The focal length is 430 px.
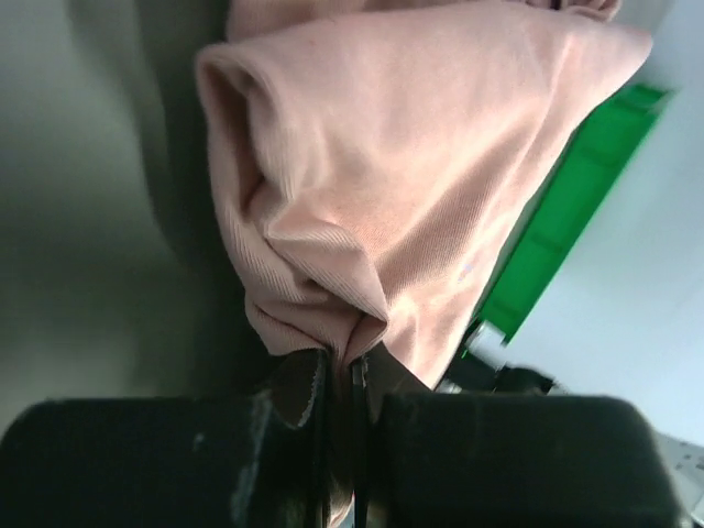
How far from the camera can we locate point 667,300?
2.357 feet

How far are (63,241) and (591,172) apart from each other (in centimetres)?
54.3

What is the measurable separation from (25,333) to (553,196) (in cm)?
55.5

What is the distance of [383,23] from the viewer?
0.306 ft

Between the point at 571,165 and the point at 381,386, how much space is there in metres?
0.51

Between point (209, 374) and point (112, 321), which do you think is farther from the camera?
point (209, 374)

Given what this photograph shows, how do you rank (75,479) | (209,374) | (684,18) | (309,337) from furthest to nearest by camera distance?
(684,18)
(209,374)
(309,337)
(75,479)

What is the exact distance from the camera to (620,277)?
750 mm

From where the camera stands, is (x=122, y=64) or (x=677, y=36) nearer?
(x=122, y=64)

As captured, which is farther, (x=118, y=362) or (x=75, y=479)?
(x=118, y=362)

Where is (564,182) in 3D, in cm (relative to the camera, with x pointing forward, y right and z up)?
(51.6, 25.5, 10.2)

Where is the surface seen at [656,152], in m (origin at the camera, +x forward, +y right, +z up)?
(0.642, 0.456, 0.172)

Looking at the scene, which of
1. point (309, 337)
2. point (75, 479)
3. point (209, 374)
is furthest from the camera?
point (209, 374)

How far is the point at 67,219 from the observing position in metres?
0.07

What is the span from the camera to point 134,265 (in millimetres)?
89

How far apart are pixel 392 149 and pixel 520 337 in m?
0.92

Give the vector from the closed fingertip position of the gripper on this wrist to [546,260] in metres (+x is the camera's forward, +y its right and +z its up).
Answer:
(0.413, 0.256, 0.026)

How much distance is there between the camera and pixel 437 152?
114mm

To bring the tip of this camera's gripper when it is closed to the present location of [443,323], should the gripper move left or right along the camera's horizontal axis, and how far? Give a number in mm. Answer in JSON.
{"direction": "right", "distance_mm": 46}

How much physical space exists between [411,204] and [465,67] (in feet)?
0.13

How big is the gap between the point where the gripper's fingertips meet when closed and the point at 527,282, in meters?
0.50

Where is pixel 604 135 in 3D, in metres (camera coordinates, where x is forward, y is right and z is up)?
(0.478, 0.281, 0.146)

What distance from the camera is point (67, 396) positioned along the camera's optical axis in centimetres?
9.3

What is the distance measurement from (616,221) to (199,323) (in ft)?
2.54

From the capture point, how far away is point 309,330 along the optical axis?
11.1cm

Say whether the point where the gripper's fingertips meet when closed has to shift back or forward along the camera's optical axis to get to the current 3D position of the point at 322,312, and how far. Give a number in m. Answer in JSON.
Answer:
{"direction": "back", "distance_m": 0.037}

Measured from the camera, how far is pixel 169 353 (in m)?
0.11
